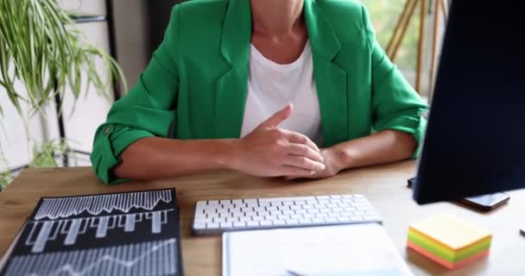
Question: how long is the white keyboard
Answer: about 25.5 centimeters

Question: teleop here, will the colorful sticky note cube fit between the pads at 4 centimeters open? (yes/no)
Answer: no

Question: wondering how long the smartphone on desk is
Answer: about 14.7 centimeters

